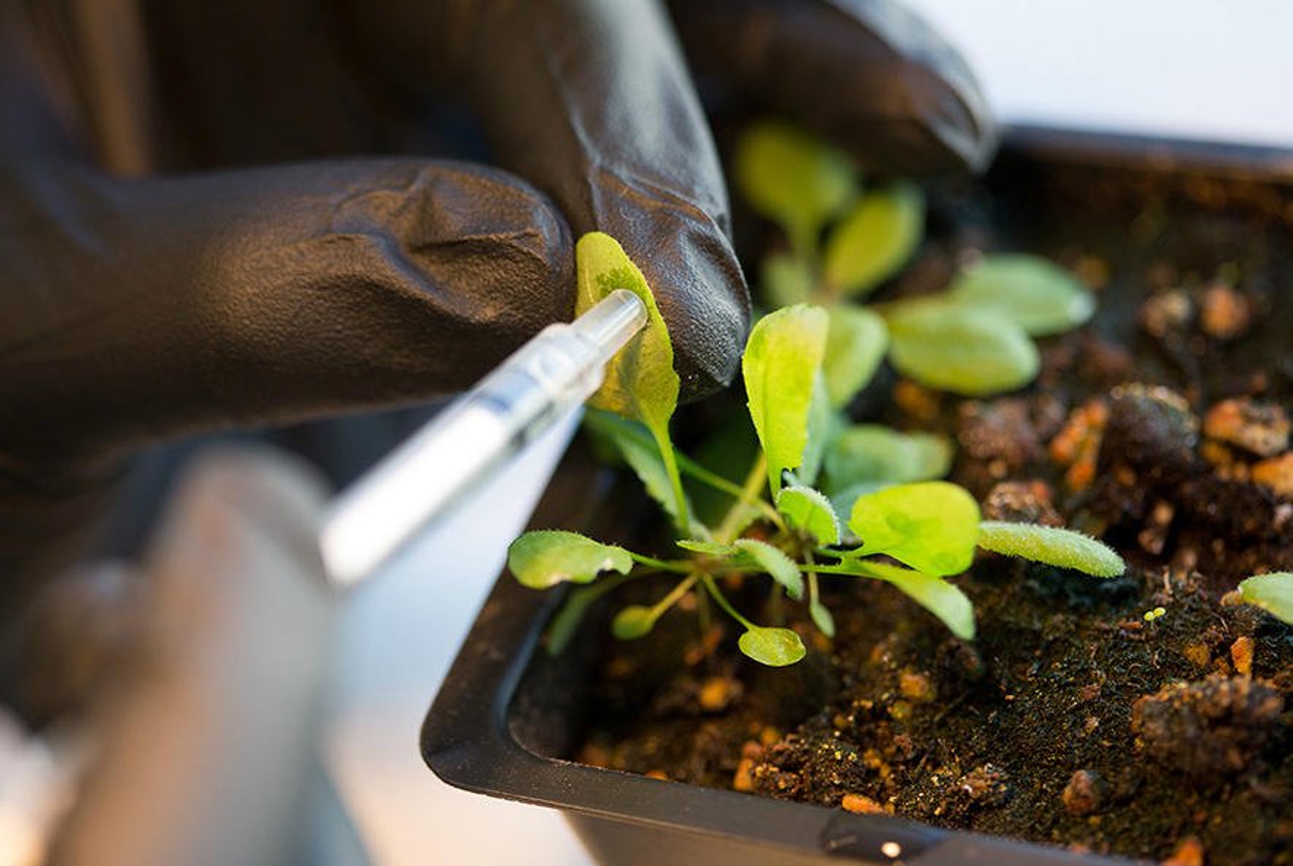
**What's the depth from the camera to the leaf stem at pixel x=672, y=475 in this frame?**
Approximately 17.8 cm

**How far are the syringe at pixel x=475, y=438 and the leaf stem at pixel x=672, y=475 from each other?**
Approximately 3.3 cm

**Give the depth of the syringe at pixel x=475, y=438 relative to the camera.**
Approximately 15.0 cm

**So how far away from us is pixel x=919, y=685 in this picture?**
Approximately 17.5 cm

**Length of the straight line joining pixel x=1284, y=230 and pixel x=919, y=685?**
Approximately 9.5 cm

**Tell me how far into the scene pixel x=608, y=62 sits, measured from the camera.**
Approximately 19.0 cm

